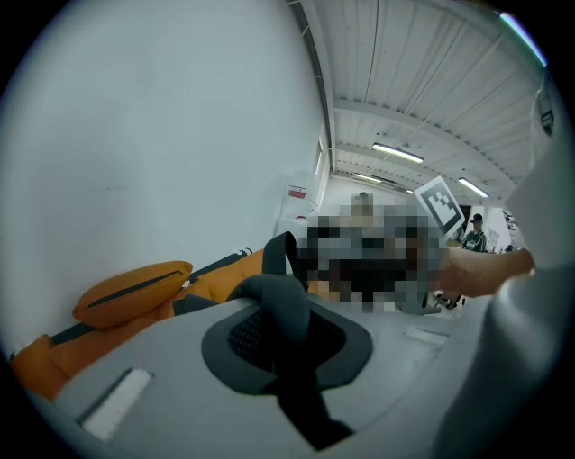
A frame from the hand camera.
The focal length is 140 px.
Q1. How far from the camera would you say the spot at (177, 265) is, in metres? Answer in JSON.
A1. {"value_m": 0.355}

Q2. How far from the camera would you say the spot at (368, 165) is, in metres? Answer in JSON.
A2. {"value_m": 4.237}

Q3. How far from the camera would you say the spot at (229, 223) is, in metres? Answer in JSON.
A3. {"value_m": 0.720}

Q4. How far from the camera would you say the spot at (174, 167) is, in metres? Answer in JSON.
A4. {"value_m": 0.358}

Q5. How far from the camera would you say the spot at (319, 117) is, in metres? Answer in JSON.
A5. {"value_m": 1.863}

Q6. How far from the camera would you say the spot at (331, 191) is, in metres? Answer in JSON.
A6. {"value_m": 5.795}

